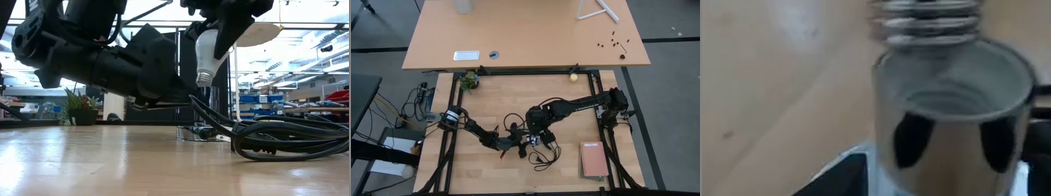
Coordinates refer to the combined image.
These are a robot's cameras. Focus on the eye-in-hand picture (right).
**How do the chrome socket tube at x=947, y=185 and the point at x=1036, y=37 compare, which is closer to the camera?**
The chrome socket tube at x=947, y=185.

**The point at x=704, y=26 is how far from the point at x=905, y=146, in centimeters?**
Just about 26.7 cm.

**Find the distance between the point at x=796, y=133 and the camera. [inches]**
Maybe 8.5 in.

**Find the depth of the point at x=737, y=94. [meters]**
Estimated at 0.243 m.

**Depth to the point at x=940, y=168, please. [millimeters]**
The point at x=940, y=168 sits about 79 mm away.

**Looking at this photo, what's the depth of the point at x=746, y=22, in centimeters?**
Looks like 31.7 cm.

